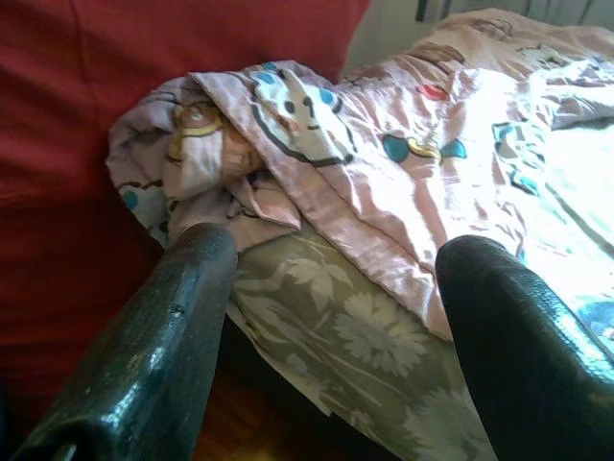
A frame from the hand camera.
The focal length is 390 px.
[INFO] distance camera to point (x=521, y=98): 29.5 inches.
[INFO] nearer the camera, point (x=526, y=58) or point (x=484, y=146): Point (x=484, y=146).
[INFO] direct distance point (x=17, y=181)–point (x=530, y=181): 28.1 inches.
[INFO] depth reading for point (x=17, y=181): 19.3 inches.
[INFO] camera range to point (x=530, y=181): 23.3 inches.
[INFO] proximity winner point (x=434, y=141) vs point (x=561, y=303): Point (x=561, y=303).
